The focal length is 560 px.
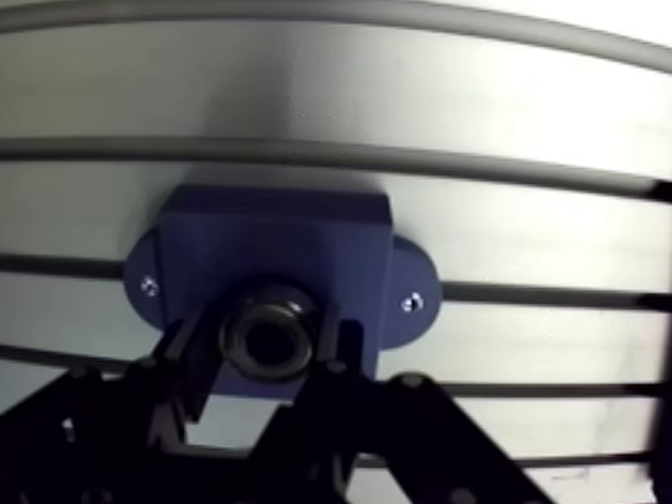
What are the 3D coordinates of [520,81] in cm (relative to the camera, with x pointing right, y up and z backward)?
(6.0, 5.7, -17.1)

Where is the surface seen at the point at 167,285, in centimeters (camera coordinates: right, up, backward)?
(-5.7, -1.1, -18.2)

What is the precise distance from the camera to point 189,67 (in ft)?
0.567

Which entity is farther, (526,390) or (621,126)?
(526,390)

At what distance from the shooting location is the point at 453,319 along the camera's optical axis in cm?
21.6

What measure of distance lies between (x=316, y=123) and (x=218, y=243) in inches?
1.97

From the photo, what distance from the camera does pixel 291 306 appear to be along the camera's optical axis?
0.171m

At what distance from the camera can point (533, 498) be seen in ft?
0.290

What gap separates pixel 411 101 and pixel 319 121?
3.1cm

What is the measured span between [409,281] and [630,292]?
0.336 feet

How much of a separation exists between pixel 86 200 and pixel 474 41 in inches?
5.83

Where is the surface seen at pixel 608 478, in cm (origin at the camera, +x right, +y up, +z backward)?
(14.9, -12.4, -26.3)

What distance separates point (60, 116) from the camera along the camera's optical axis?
0.180 metres

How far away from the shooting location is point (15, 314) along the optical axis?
22.2 centimetres

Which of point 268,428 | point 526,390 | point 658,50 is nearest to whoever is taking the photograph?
point 268,428

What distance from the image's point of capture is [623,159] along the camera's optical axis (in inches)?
7.15

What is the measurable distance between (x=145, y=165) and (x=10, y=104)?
0.060 meters

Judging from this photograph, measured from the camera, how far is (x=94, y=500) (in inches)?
3.22

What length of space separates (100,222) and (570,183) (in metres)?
0.177

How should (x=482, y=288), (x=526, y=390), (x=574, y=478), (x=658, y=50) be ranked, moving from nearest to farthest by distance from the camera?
(x=658, y=50) < (x=482, y=288) < (x=526, y=390) < (x=574, y=478)

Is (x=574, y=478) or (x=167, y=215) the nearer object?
(x=167, y=215)

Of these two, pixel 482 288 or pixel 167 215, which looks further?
pixel 482 288

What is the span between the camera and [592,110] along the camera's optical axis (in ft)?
0.572
